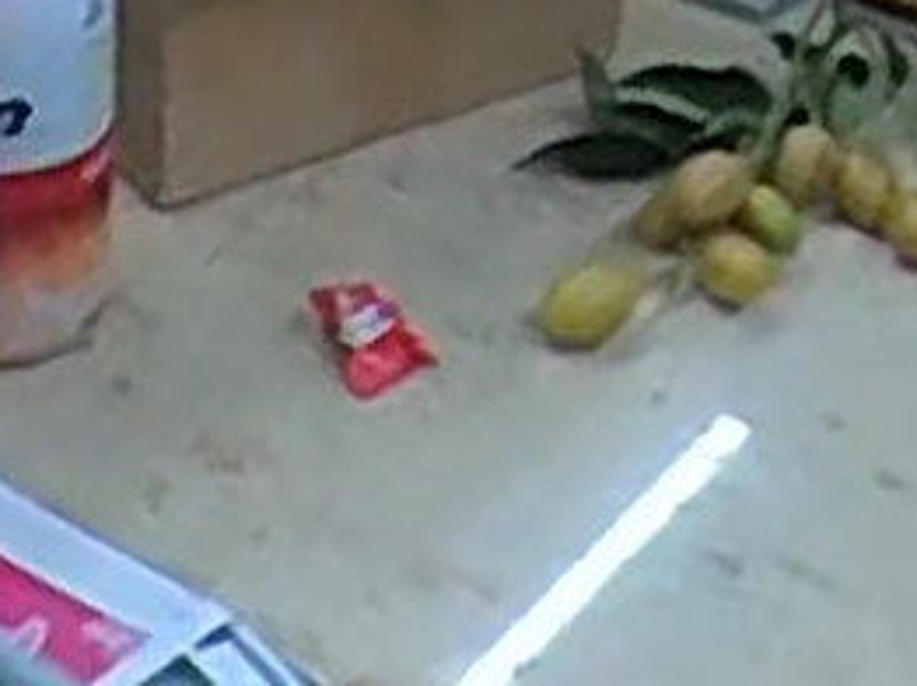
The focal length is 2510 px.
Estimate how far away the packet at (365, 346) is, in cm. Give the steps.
Edge pixels: (328, 282), (388, 391)
Real size ~ 3.7 cm
Size in the image = sqrt((388 - 328)**2 + (391 - 282)**2) = 124 px
Distance = focal length * real size / size in the image = 2510 * 3.7 / 124 = 74.9 cm
